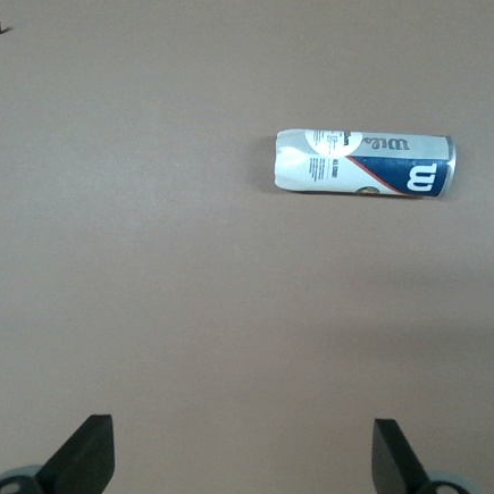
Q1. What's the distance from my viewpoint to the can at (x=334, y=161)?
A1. The z-distance from the camera to the can at (x=334, y=161) is 0.524m.

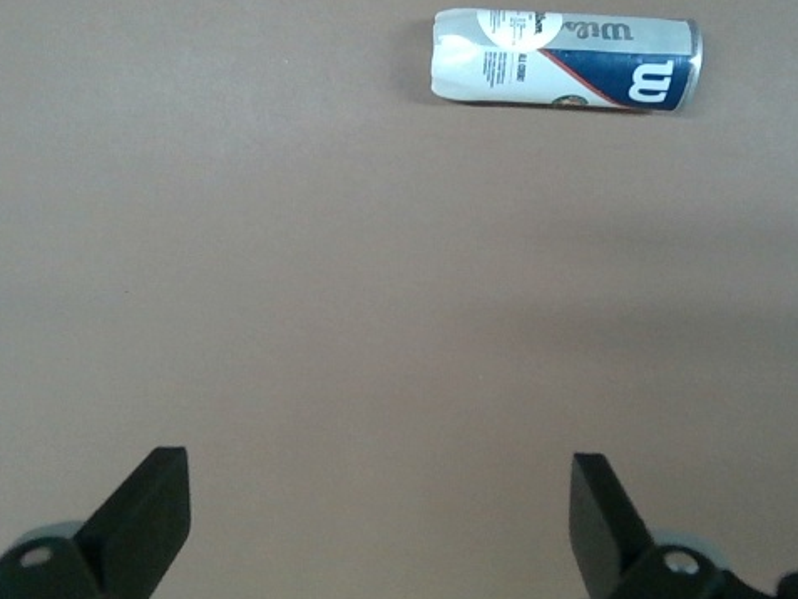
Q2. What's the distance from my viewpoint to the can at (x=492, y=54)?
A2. The z-distance from the camera to the can at (x=492, y=54) is 0.517m.

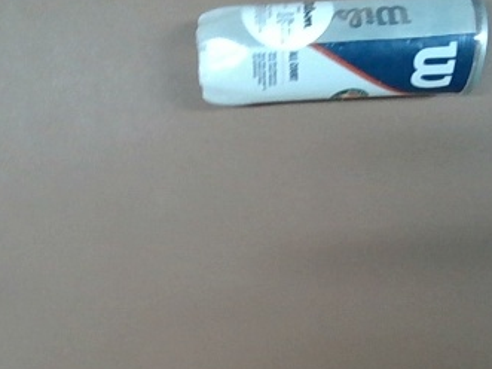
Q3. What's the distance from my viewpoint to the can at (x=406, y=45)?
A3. The z-distance from the camera to the can at (x=406, y=45) is 0.421m.

